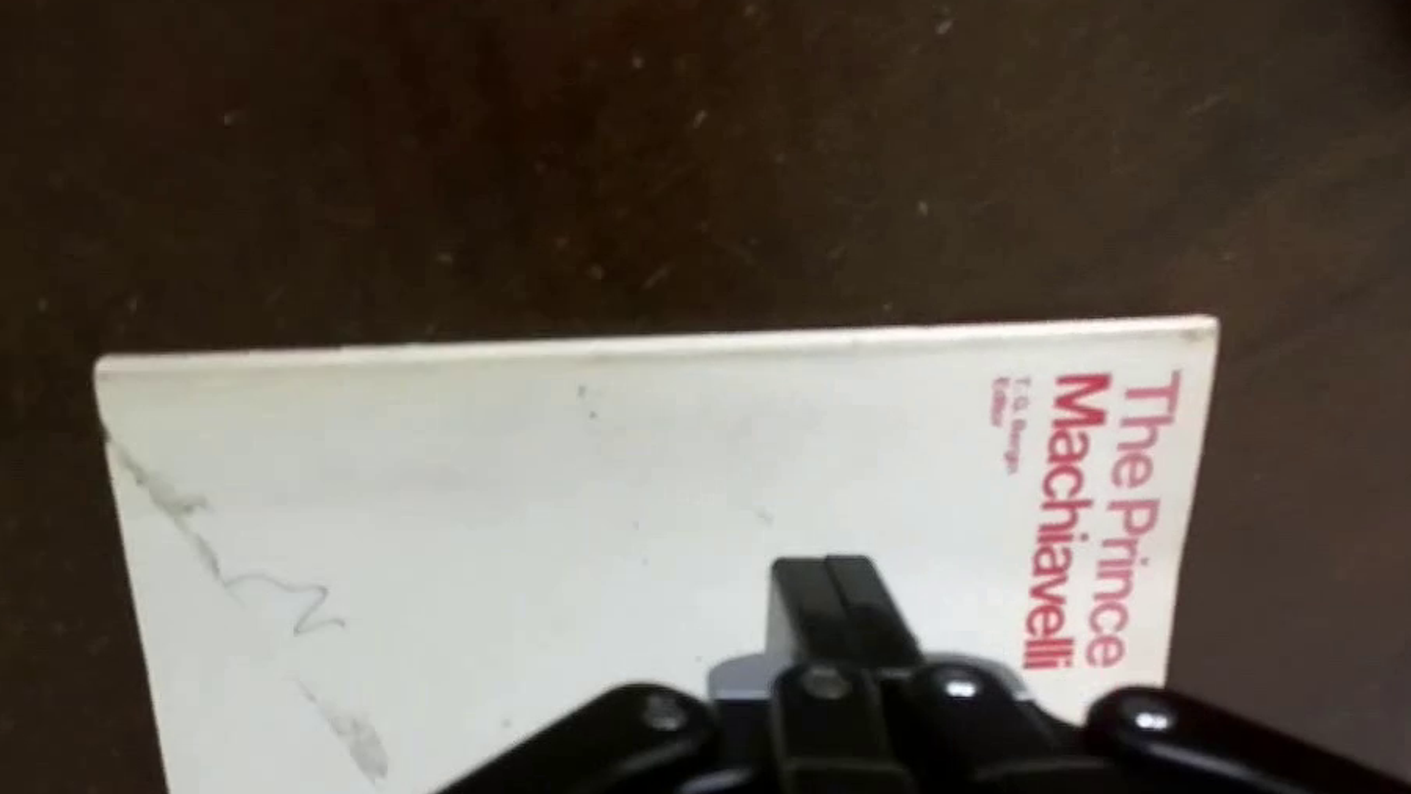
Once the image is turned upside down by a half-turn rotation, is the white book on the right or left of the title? Right
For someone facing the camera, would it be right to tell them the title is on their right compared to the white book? No
